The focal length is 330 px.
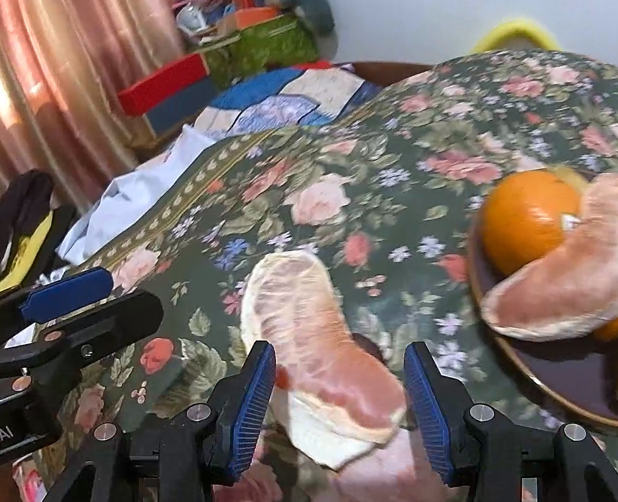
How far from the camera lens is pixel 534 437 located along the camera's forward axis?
0.06m

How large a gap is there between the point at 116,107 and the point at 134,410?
1572 mm

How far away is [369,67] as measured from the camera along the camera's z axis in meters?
0.81

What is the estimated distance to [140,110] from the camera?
0.82 meters

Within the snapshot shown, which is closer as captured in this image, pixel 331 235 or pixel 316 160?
pixel 331 235

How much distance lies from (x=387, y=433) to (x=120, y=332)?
0.11 meters

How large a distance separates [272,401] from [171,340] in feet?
0.25

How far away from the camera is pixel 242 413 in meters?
0.08

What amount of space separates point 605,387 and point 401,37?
5.042 feet

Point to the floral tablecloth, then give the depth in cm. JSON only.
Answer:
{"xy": [452, 143], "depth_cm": 26.7}

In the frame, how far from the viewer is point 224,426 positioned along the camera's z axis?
0.239 feet

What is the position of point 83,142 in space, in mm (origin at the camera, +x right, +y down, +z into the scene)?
(-1035, -505, 1173)

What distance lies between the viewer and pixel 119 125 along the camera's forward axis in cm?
127.0

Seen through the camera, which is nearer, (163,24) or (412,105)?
(412,105)

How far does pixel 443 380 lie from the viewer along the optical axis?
0.09m

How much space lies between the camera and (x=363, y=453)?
0.12m

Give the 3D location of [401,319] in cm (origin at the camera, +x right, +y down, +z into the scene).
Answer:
(4.7, 3.5, 16.1)

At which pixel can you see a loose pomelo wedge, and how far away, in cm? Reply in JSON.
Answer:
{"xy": [315, 339], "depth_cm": 14.5}

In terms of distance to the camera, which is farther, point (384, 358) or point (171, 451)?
point (384, 358)

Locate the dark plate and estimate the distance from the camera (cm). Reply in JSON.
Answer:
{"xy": [557, 381], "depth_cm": 10.7}
